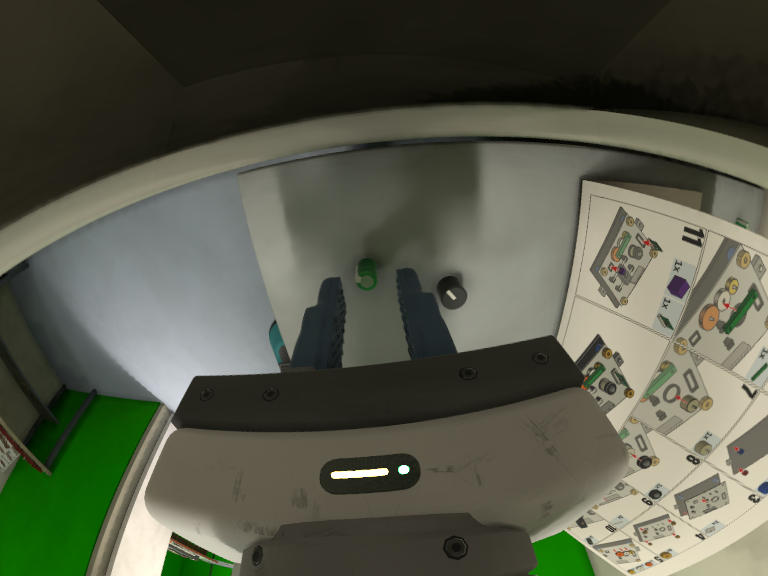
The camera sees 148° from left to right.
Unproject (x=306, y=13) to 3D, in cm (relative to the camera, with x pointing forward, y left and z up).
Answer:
(13.1, 5.1, 18.1)

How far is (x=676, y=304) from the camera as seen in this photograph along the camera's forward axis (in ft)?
0.42

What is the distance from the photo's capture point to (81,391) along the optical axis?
1478mm

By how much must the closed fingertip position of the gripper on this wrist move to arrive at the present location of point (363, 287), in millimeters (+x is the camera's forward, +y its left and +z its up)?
(13, 5, 1)

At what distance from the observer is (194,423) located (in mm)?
60

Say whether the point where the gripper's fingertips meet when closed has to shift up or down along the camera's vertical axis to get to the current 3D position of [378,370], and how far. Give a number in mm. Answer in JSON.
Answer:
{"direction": "down", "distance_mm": 21}

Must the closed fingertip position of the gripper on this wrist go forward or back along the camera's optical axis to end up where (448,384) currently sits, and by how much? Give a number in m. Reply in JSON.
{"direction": "back", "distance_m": 0.096}

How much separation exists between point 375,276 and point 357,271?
0.01 meters

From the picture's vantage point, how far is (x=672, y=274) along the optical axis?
12.6cm

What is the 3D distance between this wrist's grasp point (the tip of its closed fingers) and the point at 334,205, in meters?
0.06

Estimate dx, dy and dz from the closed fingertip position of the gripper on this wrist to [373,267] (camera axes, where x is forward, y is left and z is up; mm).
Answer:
(17, -1, 13)

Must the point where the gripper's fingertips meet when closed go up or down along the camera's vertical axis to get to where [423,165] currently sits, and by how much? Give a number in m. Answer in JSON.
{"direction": "up", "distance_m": 0.073}

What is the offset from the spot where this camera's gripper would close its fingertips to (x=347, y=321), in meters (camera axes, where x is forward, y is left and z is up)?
(0.049, 0.019, -0.024)

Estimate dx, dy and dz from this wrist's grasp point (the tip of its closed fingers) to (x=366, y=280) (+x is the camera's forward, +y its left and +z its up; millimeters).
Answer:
(11, 3, 5)

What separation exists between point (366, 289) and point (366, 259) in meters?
0.02

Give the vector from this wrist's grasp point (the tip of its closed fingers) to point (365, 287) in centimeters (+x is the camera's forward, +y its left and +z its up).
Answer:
(1.3, 0.3, 0.1)

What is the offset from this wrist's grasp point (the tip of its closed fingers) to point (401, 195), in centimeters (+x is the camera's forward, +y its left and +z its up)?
(0.9, -1.8, 5.6)

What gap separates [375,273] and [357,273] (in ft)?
0.04

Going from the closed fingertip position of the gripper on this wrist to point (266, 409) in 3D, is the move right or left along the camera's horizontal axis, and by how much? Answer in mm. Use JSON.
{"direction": "left", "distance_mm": 21}

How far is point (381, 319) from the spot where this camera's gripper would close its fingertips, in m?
0.06
